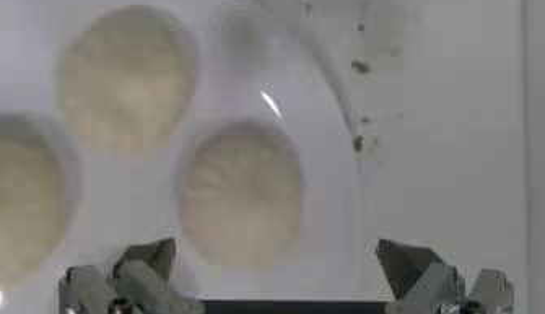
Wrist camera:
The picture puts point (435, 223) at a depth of 411 mm.
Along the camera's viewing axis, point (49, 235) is 299 mm out.
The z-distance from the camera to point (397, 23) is 409 mm.
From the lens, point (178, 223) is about 343 mm away.
